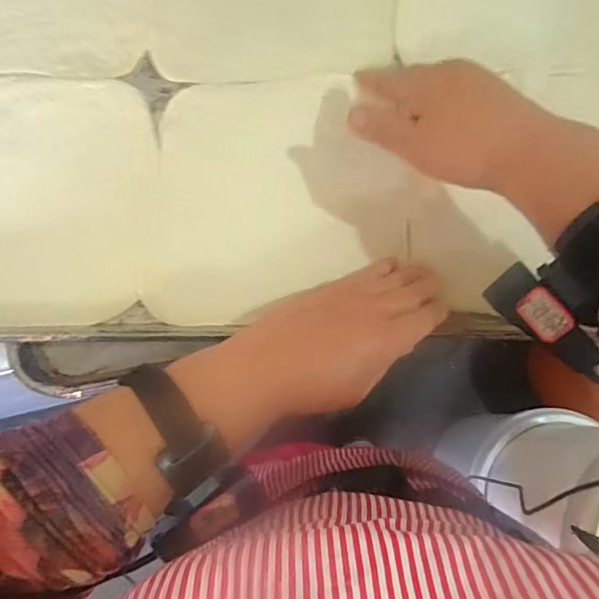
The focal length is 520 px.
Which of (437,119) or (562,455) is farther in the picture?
(562,455)

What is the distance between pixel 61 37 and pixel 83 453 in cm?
32.5

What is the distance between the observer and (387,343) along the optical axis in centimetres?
32.0

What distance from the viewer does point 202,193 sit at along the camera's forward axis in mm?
392

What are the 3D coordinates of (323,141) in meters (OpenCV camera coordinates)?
(0.018, -0.119, 0.394)

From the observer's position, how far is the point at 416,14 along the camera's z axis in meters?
0.41

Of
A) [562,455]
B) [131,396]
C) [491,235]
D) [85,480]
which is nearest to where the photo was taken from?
[85,480]

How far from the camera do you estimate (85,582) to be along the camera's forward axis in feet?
0.82

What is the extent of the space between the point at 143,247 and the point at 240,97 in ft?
0.45

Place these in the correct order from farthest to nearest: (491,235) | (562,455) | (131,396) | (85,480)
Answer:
1. (562,455)
2. (491,235)
3. (131,396)
4. (85,480)

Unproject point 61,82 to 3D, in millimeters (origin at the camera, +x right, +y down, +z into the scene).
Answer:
(-180, -164, 400)

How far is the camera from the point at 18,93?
0.40m

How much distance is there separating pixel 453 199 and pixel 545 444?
0.60 m

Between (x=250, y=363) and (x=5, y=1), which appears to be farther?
(x=5, y=1)

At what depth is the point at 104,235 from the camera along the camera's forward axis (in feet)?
1.28

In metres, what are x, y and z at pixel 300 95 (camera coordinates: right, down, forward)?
(0.001, -0.156, 0.401)

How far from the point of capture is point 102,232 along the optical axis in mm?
389

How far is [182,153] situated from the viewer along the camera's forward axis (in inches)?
15.57

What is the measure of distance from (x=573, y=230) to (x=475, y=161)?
64 millimetres

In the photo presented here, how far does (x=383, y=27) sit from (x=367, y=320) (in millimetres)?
244

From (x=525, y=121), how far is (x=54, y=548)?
31.7cm

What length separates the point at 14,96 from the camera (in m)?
0.40
